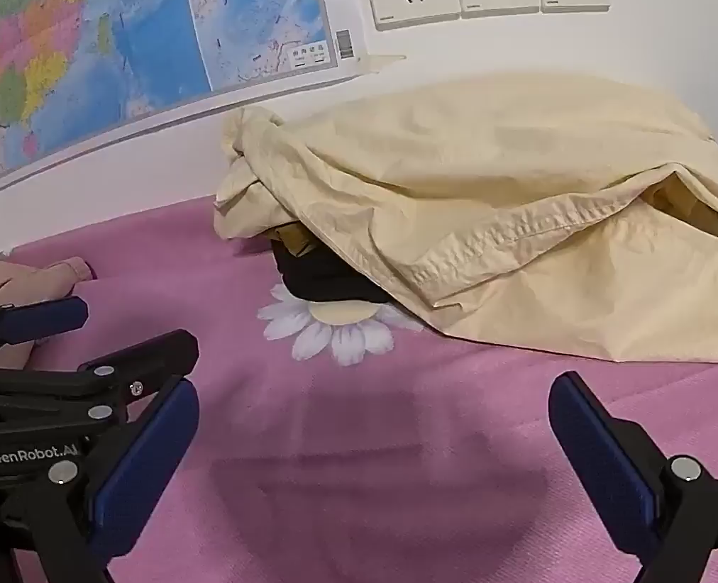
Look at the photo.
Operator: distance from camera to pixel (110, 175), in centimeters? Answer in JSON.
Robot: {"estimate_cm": 45.6}
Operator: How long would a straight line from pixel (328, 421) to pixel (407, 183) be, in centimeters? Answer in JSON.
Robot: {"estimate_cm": 15.9}
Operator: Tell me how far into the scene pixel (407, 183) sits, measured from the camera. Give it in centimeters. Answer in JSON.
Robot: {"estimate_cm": 27.3}
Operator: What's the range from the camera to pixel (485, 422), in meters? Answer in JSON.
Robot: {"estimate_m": 0.235}
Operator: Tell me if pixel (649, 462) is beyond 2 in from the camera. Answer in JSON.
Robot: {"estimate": true}
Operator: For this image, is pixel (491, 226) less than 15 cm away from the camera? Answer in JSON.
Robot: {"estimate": false}
